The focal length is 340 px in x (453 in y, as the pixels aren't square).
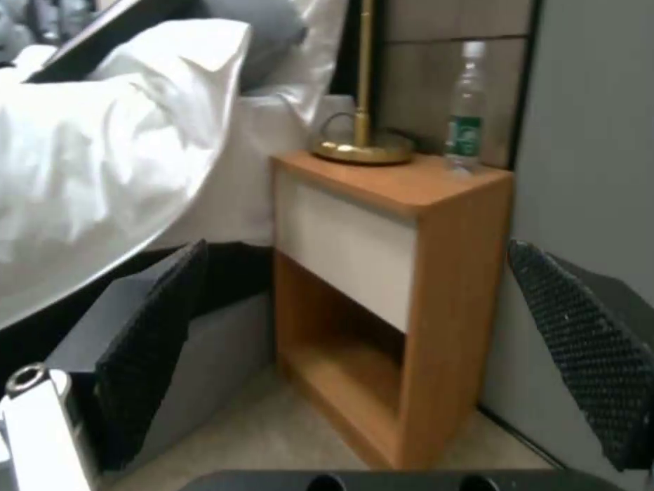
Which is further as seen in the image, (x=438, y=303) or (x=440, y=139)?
(x=440, y=139)

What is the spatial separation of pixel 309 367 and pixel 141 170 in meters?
0.479

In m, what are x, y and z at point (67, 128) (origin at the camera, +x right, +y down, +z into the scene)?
(-0.351, -0.118, 0.462)

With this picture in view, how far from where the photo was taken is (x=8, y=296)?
444mm

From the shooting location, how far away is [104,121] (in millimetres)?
486

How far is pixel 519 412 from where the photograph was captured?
2.293ft

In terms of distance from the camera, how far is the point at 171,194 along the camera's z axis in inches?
20.17

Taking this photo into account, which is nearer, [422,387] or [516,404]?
[422,387]

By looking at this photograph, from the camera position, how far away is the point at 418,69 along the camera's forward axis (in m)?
0.725

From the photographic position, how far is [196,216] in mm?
598

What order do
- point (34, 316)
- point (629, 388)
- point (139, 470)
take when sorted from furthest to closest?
point (139, 470) > point (34, 316) > point (629, 388)

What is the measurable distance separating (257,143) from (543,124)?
497 millimetres

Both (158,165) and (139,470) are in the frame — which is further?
(139,470)

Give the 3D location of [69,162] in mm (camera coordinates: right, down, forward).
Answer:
(-346, -83, 458)

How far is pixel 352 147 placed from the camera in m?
0.607

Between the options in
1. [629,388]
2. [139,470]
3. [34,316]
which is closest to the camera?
[629,388]

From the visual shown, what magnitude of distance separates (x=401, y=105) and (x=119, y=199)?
57.5 cm

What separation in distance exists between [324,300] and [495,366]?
396 mm

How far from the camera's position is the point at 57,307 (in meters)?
0.509

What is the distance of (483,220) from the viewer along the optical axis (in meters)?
0.565

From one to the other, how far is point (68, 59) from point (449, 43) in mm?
648

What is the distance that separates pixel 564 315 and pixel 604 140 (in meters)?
0.562

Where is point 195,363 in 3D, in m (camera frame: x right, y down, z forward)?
(-0.266, 0.179, 0.693)
